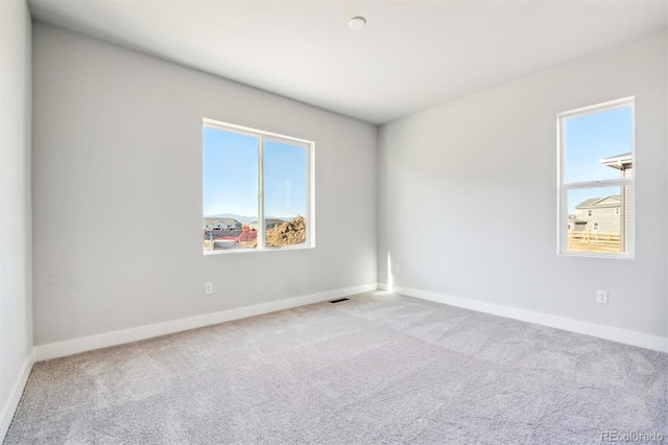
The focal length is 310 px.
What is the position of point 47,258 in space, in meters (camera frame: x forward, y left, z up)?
(2.42, 2.23, -0.28)

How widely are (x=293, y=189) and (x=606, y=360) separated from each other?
11.4 ft

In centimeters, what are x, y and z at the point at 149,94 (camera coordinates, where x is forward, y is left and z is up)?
(290, 172, 119)

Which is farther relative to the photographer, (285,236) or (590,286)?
(285,236)

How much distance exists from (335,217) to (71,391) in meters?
3.18

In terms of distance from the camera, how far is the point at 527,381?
206 cm

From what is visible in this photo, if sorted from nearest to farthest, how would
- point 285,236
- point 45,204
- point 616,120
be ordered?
point 45,204 → point 616,120 → point 285,236

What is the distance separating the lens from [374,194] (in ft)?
16.1

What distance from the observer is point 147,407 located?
178 cm

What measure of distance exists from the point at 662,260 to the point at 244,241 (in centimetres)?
390

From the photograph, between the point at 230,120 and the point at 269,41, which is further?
the point at 230,120

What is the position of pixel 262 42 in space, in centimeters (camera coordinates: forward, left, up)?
(268, 62, 155)

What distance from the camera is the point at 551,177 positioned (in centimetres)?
317

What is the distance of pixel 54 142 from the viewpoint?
8.05ft

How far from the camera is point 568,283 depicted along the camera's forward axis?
306 cm

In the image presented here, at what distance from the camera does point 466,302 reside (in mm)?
3842

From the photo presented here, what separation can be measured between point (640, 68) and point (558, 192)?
1181 mm

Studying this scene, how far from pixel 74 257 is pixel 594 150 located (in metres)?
4.74

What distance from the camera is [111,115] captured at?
2.71m

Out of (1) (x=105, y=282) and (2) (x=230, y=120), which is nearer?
(1) (x=105, y=282)

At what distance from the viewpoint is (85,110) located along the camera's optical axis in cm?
259

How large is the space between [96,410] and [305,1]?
114 inches

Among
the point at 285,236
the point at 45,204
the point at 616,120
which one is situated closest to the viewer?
the point at 45,204
